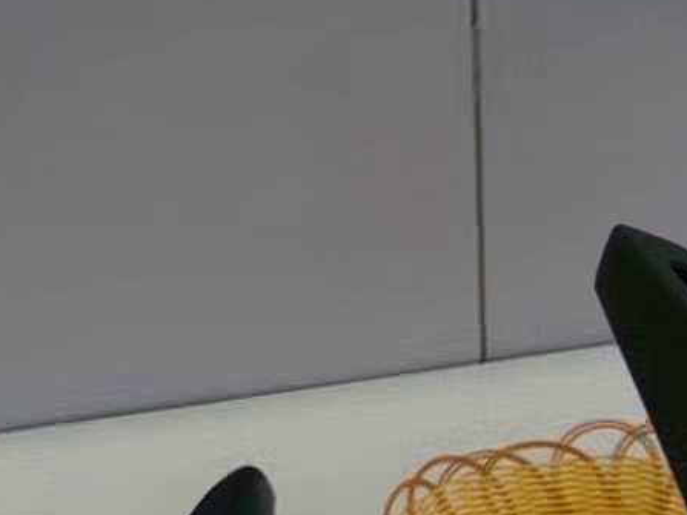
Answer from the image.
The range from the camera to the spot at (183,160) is 22.6 in.
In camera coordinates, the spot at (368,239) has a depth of 24.3 in.
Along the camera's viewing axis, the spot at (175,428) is 25.3 in out.
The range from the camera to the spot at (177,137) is 22.3 in.
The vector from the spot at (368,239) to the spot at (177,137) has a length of 5.3 in.
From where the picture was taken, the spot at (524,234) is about 24.9 in away.
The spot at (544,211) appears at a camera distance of 24.6 in.
